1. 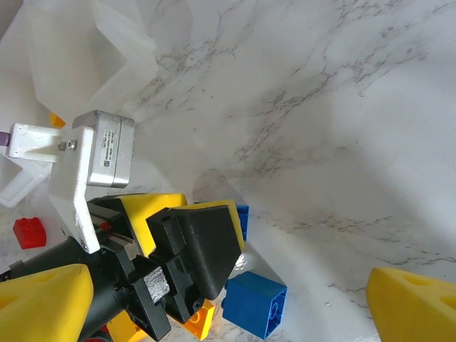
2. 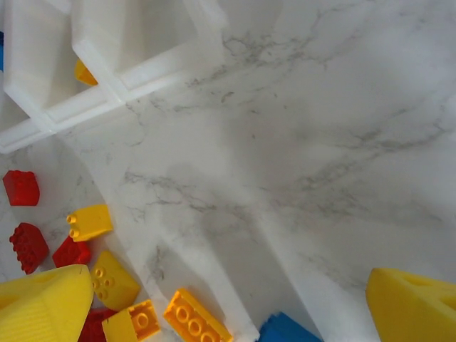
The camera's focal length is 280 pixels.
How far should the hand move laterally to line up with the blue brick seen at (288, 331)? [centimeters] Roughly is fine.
4 cm to the right
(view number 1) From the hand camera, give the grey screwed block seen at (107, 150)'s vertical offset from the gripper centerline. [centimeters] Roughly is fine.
2 cm up
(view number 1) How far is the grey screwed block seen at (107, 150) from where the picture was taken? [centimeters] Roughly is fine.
15 cm
